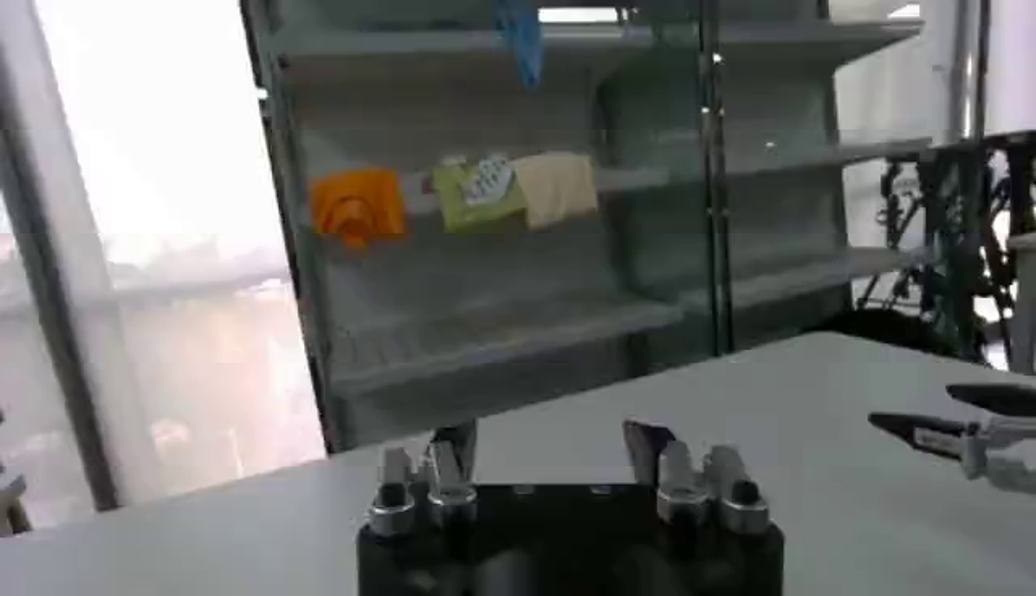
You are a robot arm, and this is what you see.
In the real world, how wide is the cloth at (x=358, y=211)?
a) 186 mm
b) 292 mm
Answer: a
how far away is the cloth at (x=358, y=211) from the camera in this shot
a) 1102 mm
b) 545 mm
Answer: a
